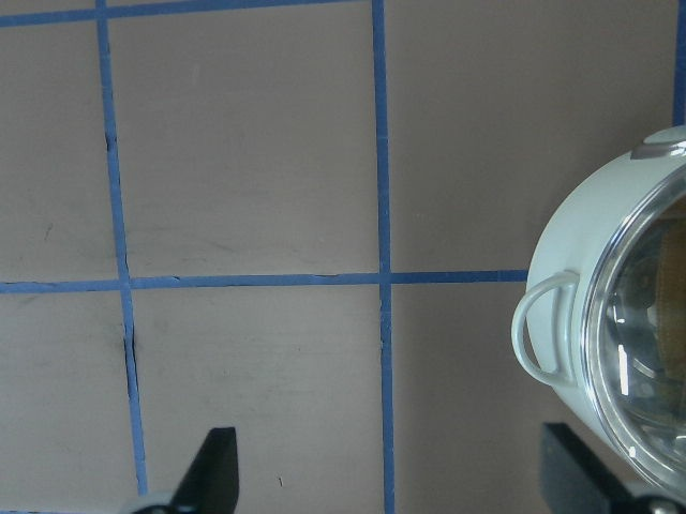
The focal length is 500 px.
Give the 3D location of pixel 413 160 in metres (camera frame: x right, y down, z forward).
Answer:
(0.056, -0.082, 0.422)

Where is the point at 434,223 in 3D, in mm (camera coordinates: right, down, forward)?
(75, -28, 428)

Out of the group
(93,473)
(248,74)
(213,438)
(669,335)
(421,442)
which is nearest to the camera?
(213,438)

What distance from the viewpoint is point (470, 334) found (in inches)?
17.25

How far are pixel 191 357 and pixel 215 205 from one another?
0.474ft

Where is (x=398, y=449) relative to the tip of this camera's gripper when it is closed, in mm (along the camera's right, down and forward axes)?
(35, 120, 298)

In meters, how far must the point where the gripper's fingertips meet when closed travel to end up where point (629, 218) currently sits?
0.213

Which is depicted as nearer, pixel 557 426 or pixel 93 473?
pixel 557 426

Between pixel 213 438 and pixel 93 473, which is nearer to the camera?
pixel 213 438

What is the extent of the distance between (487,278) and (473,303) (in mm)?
25

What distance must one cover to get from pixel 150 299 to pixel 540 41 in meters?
0.405

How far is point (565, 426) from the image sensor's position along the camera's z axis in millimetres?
141

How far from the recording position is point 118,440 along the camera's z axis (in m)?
0.481

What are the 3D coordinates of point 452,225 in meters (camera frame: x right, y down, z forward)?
(0.090, -0.026, 0.427)

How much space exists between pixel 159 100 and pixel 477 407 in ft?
1.288

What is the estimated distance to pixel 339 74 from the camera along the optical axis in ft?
1.371

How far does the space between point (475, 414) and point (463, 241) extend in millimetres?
158

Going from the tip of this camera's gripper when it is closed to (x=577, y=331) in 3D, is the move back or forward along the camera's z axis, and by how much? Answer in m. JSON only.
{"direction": "forward", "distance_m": 0.137}

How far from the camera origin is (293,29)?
0.416 meters

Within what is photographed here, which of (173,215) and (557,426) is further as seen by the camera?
(173,215)

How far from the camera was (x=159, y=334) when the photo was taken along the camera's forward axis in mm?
463

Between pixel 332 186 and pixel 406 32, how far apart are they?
5.54 inches

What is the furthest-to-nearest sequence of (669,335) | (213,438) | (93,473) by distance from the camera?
(93,473) > (669,335) > (213,438)

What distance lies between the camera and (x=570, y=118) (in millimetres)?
407

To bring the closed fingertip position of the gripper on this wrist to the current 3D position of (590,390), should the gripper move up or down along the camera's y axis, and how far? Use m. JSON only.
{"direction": "down", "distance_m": 0.022}

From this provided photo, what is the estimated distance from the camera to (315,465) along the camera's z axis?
467mm

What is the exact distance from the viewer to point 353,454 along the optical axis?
1.517ft
